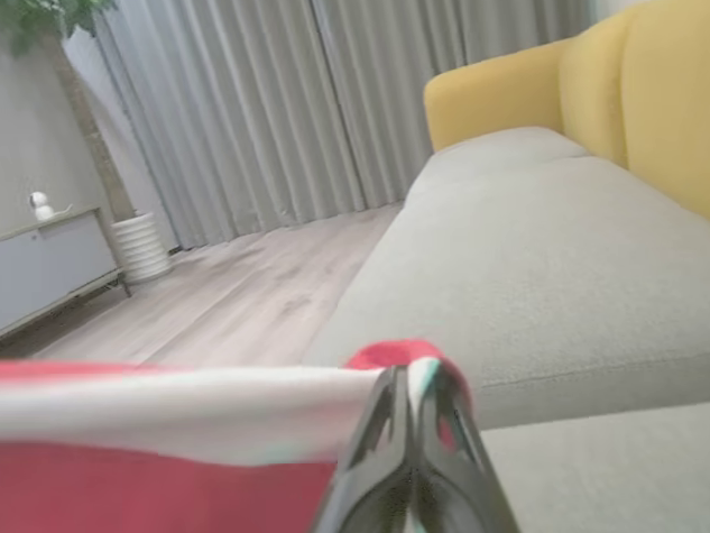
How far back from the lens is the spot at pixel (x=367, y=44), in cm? about 349.9 cm
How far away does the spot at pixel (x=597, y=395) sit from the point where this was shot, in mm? about 447 mm
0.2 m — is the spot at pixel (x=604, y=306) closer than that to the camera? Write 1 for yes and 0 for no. 0
